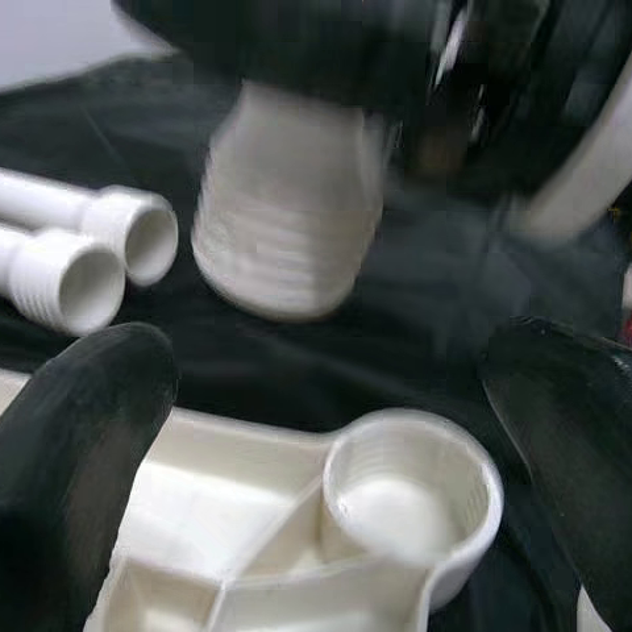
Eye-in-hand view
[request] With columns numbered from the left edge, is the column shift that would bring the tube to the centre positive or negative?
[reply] positive
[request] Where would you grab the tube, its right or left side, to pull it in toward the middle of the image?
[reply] right
